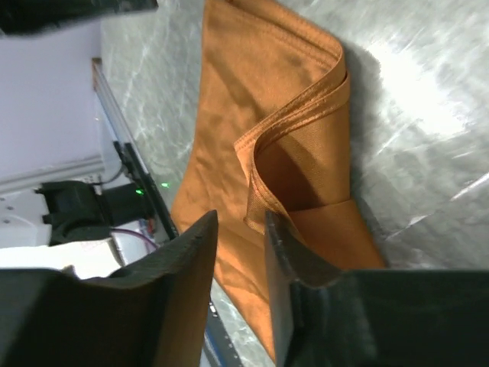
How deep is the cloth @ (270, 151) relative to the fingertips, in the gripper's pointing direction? 1.1 inches in the pointing direction.
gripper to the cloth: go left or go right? Hmm, right.
